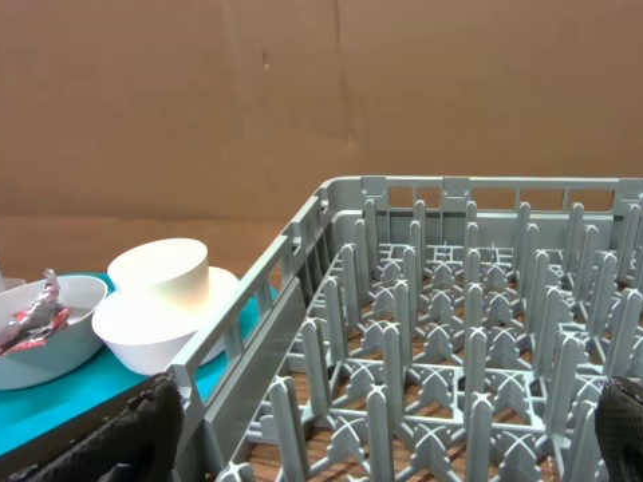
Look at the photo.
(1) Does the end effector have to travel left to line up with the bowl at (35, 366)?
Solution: yes
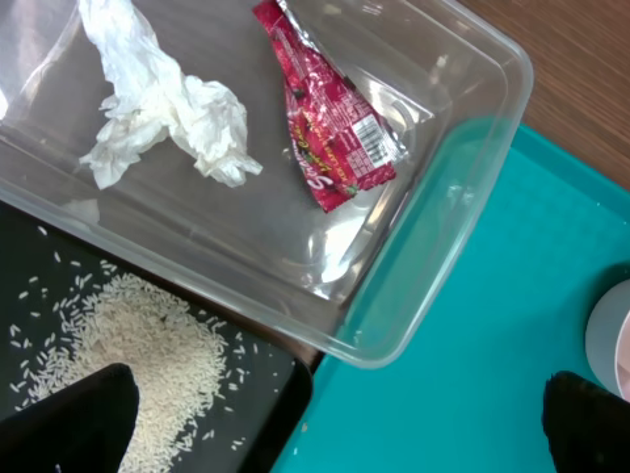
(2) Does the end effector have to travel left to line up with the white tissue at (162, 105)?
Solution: yes
